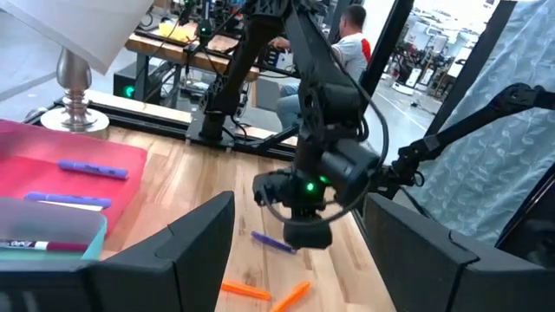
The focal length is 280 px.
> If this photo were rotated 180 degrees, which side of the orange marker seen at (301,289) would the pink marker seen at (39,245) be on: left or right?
right
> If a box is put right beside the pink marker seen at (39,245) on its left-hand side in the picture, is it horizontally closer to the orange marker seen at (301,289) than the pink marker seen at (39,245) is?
no
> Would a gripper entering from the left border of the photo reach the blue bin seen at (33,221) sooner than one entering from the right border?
yes
